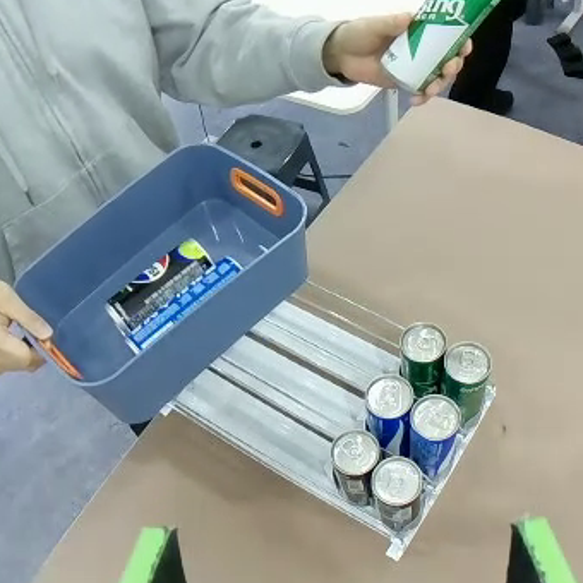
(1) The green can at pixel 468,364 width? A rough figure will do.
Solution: approx. 2 in
